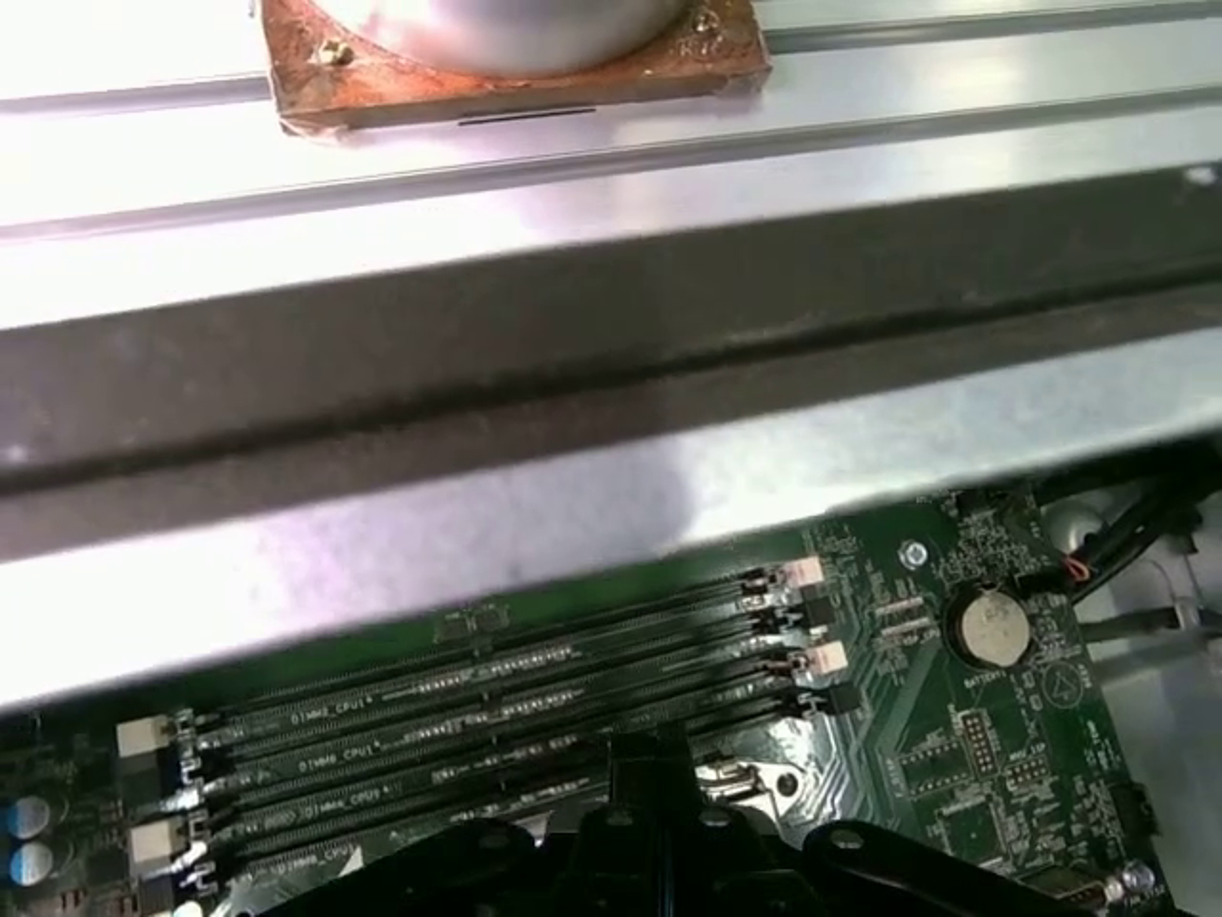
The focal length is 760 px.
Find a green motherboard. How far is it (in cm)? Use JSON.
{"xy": [875, 667], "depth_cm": 19.8}
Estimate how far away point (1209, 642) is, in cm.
23.1
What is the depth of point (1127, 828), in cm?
19.8
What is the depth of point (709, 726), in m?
0.184
